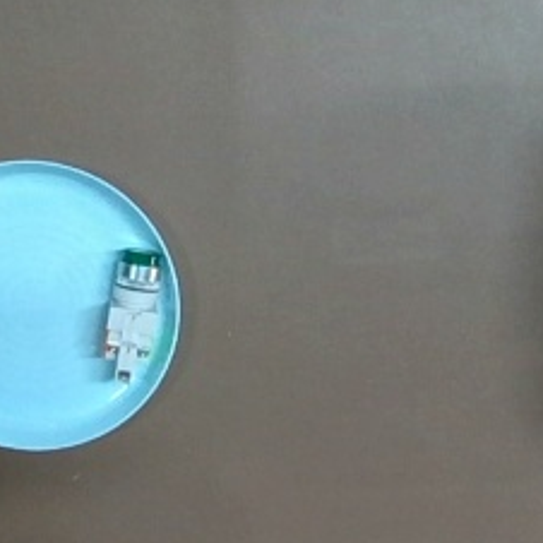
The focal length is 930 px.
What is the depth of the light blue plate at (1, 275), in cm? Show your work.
Real span ≈ 18.4 cm
Edges: (32, 162), (32, 450)
Span in the image = 450 - 162 = 288 px
Depth = focal length * real span / span in the image = 930 * 18.4 / 288 = 59.4 cm
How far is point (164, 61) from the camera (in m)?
0.568
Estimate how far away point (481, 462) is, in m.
0.628
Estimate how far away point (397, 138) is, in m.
0.580
